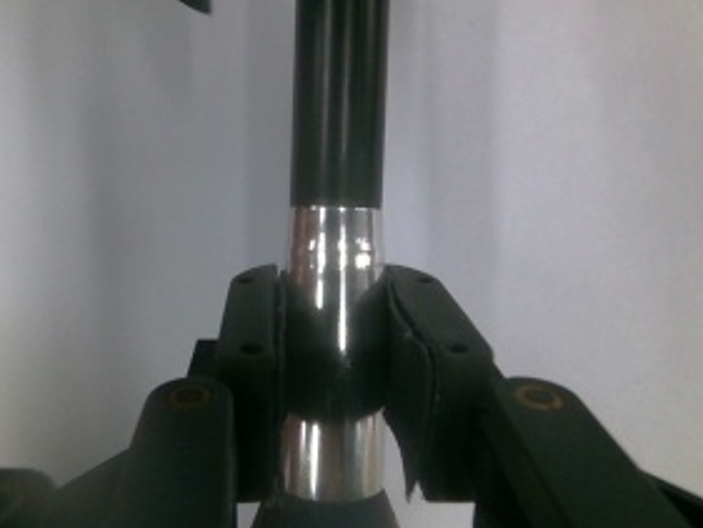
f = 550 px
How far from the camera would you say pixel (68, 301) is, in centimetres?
Around 15.1 centimetres.
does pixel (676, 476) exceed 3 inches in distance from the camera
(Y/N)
Y
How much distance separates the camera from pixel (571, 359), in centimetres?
That's 16.0 centimetres.
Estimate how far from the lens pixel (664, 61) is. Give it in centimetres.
Somewhere near 16.2 centimetres.
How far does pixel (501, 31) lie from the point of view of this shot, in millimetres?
159 millimetres.
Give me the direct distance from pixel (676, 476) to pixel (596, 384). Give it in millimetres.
~34 millimetres
